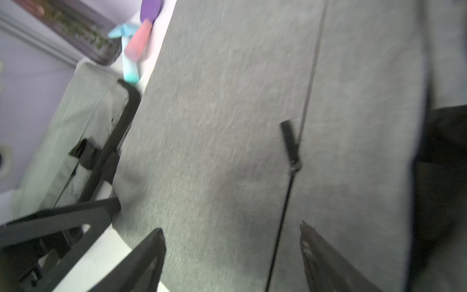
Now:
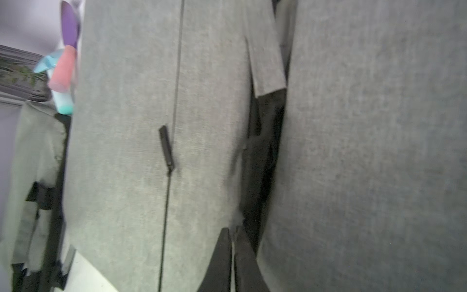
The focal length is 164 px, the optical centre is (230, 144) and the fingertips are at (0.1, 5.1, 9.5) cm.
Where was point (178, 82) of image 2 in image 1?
[313, 79]
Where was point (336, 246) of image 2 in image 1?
out of view
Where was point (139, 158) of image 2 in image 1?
[245, 150]
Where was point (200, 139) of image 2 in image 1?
[338, 142]
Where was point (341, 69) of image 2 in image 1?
out of view
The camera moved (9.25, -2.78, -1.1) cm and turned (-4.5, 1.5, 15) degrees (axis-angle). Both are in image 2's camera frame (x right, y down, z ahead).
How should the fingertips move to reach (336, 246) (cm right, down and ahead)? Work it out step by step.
Same point in image 1: out of view, so can't triangulate
Estimated depth ≈ 7.8 cm
Right of the camera ≈ 5.0 cm
Down from the camera ≈ 4.5 cm
From the fingertips = (right, down, depth) − fingertips = (5.0, 4.5, 7.8) − (0.1, 5.1, 9.5) = (4.9, -0.6, -1.7) cm
If I closed now, would that point be between the fingertips? maybe
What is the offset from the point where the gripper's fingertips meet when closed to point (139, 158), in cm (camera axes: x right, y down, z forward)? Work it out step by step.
Same point in image 1: (245, 150)
Lens distortion: small
Corrected for the turn = (245, 150) rotated by (4.5, -1.5, -15) degrees = (240, 134)
Parallax in x = 240 − 139 = 101 px
Pixels from centre = 240 − 230 = 10 px
Depth = (focal length × move right − pixels from centre × move ahead) / parallax = (164 × 9.25 − 10 × (-1.1)) / 101 = (1517 − (-11)) / 101 = 1528 / 101 = 15.1 cm
Right of the camera = (x − centre x) × depth / focal length = (139 − 230) × 15.1 / 164 = -8.4 cm
Down from the camera = (y − centre y) × depth / focal length = (158 − 144) × 15.1 / 164 = 1.3 cm
From the fingertips = (right, down, depth) − fingertips = (-8.4, 1.3, 15.1) − (0.1, 5.1, 9.5) = (-8.5, -3.8, 5.6) cm
If I closed now, would that point be between the fingertips? no
